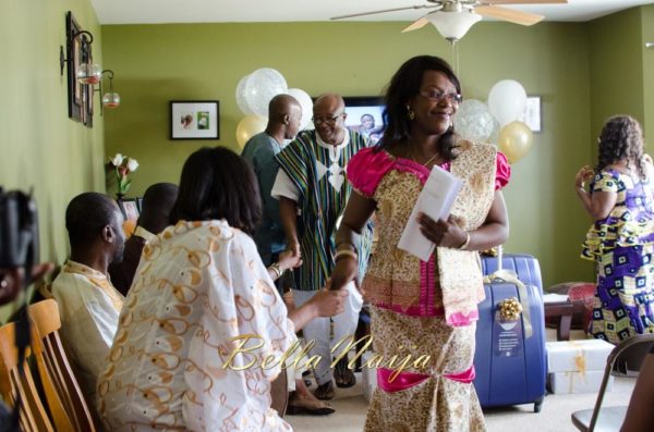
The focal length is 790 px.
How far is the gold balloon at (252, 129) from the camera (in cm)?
631.2
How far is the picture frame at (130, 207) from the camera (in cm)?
599.2
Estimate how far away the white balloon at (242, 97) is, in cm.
637.9
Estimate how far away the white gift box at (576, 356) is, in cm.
403.9
